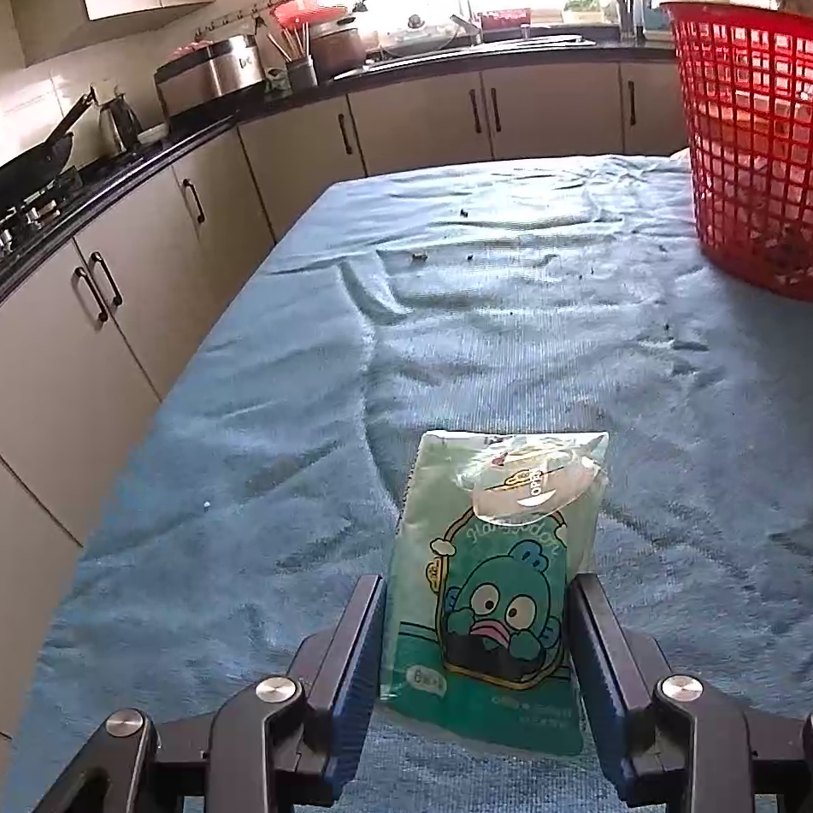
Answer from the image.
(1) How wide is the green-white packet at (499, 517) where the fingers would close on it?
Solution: About 1.5 inches across.
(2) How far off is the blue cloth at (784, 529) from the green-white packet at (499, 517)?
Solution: They're about 5.2 inches apart.
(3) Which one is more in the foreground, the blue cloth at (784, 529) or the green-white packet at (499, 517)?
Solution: The green-white packet, it seems.
